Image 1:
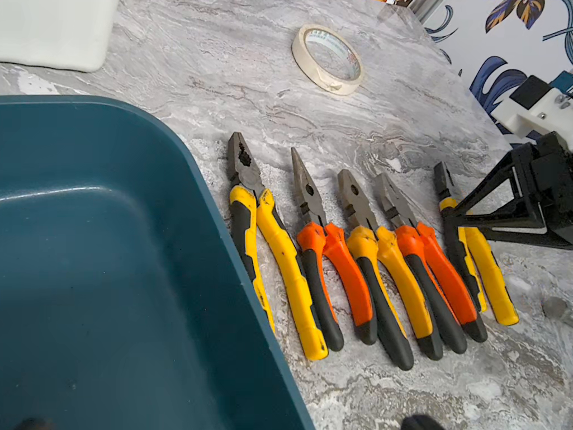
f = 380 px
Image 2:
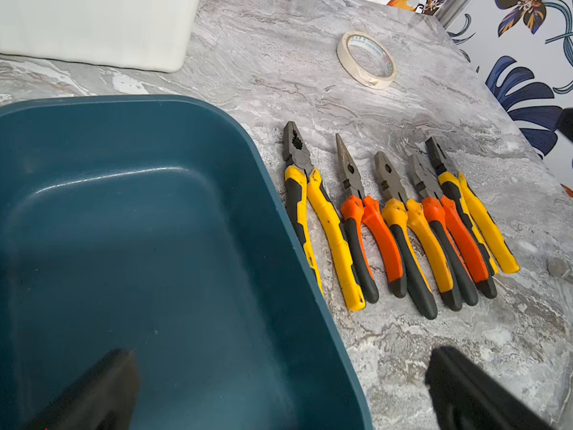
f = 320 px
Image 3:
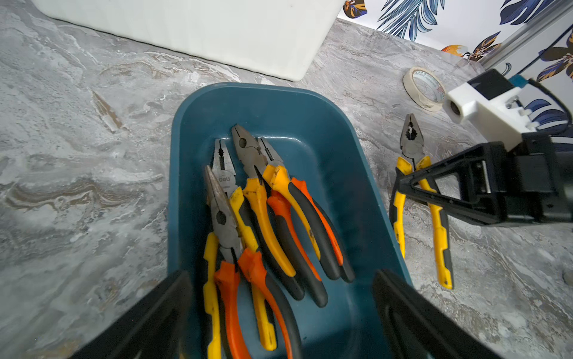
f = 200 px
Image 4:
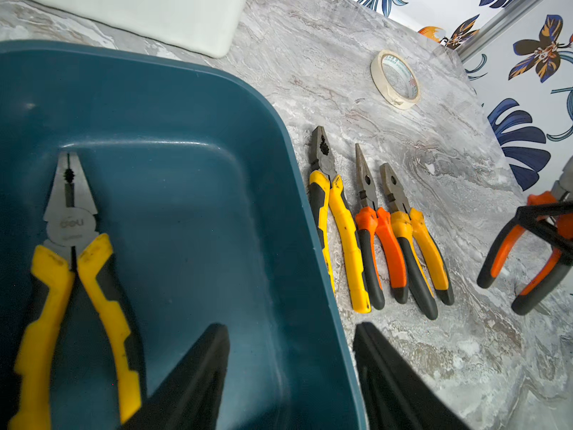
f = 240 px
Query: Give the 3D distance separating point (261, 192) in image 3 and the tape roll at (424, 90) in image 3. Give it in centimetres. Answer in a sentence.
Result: Going straight from point (261, 192) in image 3 to the tape roll at (424, 90) in image 3 covers 41.7 cm.
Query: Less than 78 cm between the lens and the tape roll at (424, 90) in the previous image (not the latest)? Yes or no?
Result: yes
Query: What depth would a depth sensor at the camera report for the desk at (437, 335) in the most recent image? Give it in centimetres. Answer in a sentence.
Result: The desk at (437, 335) in the most recent image sits 25.8 cm from the camera.
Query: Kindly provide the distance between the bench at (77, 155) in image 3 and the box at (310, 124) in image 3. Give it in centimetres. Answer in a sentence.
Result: The estimated distance from the box at (310, 124) in image 3 to the bench at (77, 155) in image 3 is 22.2 cm.
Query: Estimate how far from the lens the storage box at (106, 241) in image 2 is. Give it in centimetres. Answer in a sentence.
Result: The camera is separated from the storage box at (106, 241) in image 2 by 20.9 cm.
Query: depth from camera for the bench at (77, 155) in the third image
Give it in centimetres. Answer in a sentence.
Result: From the lens, the bench at (77, 155) in the third image is about 17.5 cm away.
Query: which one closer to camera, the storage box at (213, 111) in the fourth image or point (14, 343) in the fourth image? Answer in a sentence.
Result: In the depth comparison of the storage box at (213, 111) in the fourth image and point (14, 343) in the fourth image, the closer one is point (14, 343) in the fourth image.
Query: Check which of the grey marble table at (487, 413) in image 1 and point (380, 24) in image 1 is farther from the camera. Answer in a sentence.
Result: Of the grey marble table at (487, 413) in image 1 and point (380, 24) in image 1, the one farther from the camera is point (380, 24) in image 1.
